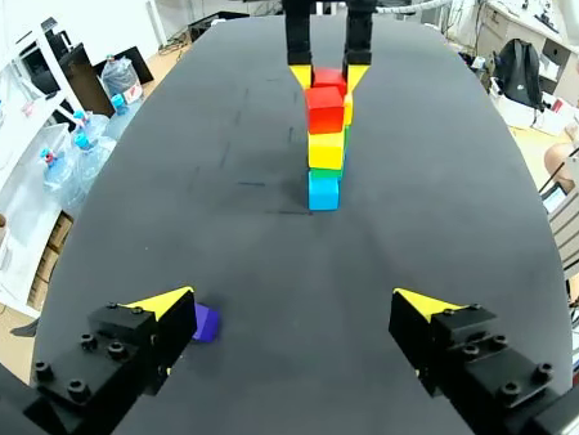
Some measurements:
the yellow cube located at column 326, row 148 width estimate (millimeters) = 29
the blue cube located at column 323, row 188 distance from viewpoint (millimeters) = 272
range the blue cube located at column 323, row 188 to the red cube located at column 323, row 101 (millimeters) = 92
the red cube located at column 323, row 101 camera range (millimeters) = 215
